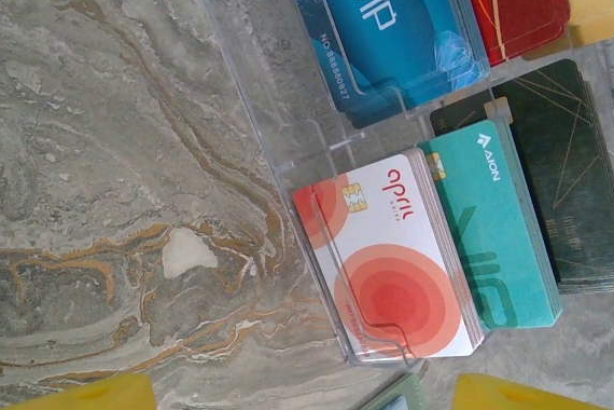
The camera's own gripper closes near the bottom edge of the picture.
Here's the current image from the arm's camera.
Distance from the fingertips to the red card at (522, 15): 0.144 metres.
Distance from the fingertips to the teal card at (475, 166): 0.107 metres.
